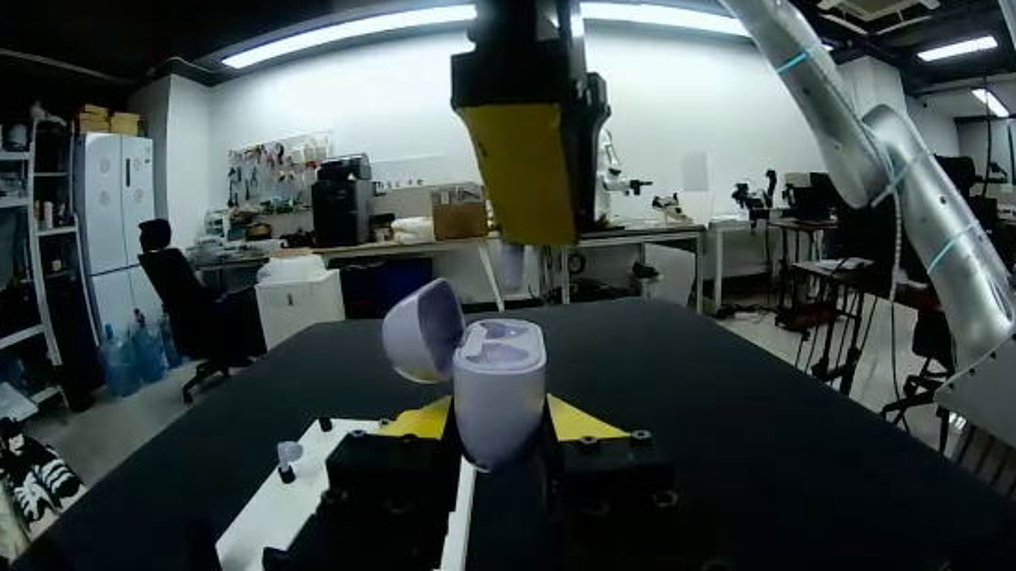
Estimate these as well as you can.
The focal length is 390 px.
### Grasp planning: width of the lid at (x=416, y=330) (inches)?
approximately 0.9 inches

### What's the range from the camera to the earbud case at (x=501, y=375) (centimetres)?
approximately 9.7 centimetres

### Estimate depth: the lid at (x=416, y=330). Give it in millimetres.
approximately 101 millimetres

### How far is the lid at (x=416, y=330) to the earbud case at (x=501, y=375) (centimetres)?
approximately 2.5 centimetres

